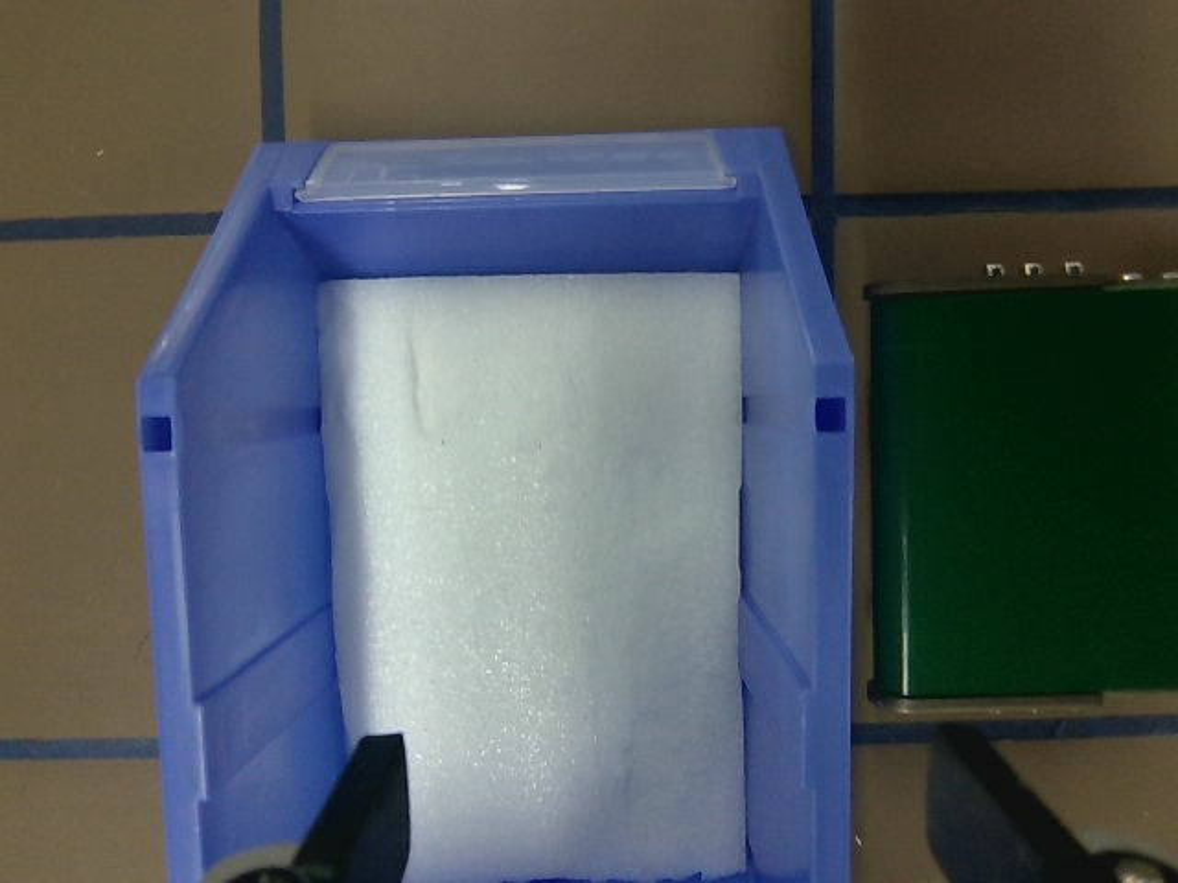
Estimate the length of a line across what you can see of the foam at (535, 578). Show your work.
True size ≈ 16.6 cm
Edge pixels: (334, 581), (738, 576)
Size in the image = √((738 − 334)² + (581 − 576)²) = 404 px
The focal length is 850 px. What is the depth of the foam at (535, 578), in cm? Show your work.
Distance = focal length × true size ÷ size in the image = 850 × 16.6 ÷ 404 = 34.9 cm
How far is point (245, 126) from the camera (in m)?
0.373
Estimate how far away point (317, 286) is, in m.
0.350
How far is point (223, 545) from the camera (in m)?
0.270
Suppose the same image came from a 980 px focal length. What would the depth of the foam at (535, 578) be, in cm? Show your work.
Distance = focal length × true size ÷ size in the image = 980 × 16.6 ÷ 404 = 40.3 cm
